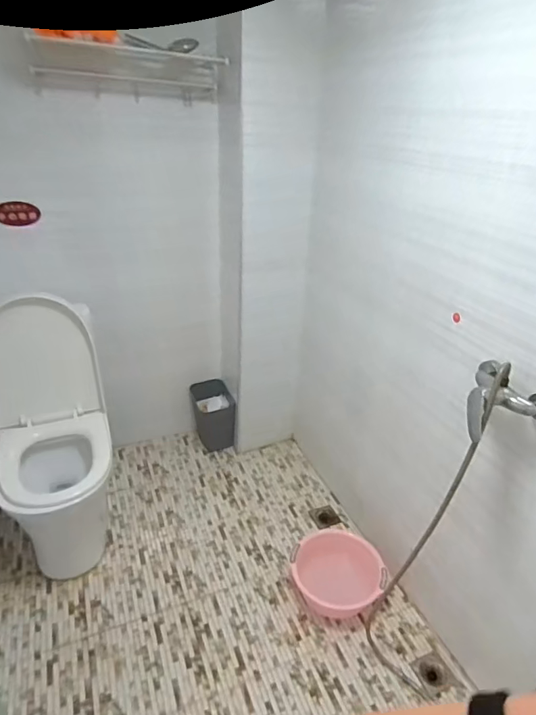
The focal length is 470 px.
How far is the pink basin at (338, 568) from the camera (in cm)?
147.4
